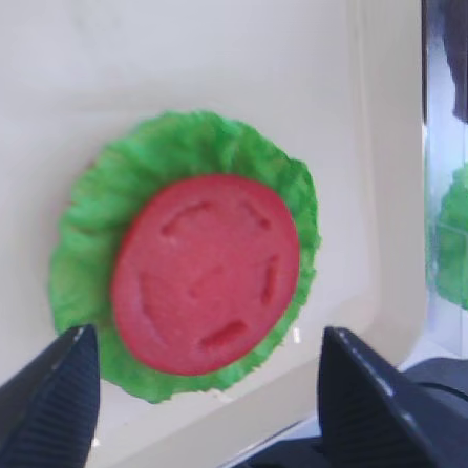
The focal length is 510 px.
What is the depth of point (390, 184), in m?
0.253
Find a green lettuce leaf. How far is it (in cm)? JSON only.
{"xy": [171, 147], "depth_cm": 18.3}
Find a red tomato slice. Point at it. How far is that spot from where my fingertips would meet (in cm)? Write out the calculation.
Where the fingertips would meet: pixel (211, 347), depth ≈ 12.1 cm
Red tomato slice: pixel (207, 268), depth ≈ 19.1 cm
Ahead = object depth - fingertip depth = 19.1 - 12.1 = 7.0 cm
Right of the fingertips ≈ -0.1 cm
Down from the fingertips ≈ -1.3 cm
Total distance = √(ahead² + right² + down²) = √(7.0² + (-0.1)² + (-1.3)²) = 7.1 cm
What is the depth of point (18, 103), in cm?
17.8
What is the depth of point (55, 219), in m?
0.198
